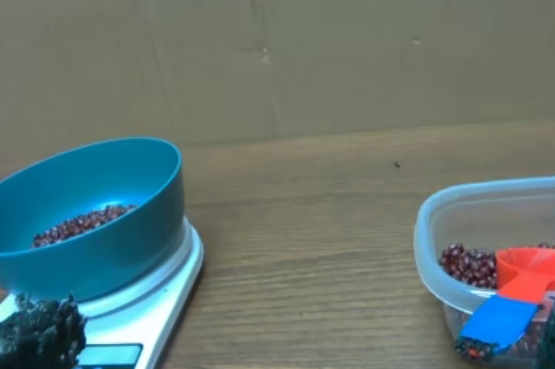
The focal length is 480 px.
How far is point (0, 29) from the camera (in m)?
0.65
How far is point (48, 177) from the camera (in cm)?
42.2
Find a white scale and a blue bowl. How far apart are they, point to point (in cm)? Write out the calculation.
White scale: pixel (132, 315), depth ≈ 34.2 cm
Blue bowl: pixel (124, 169), depth ≈ 44.0 cm
Gap across the image ≈ 11.1 cm
Depth gap = 44.0 - 34.2 = 9.8 cm
Distance = √(gap across the image² + depth gap²) = √(11.1² + 9.8²) = 14.8 cm
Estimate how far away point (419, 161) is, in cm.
53.3
